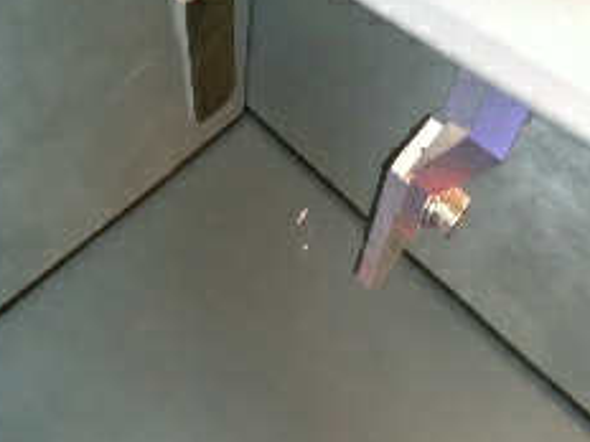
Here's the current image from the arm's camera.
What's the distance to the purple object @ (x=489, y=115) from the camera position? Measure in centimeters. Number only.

8.8

